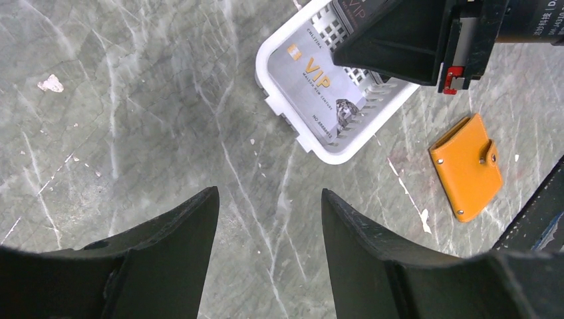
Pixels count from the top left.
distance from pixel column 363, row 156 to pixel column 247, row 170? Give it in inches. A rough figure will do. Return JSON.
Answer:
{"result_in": 5}
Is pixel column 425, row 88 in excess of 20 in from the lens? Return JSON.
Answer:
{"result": false}
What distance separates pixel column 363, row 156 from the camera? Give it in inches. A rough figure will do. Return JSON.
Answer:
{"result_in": 11}
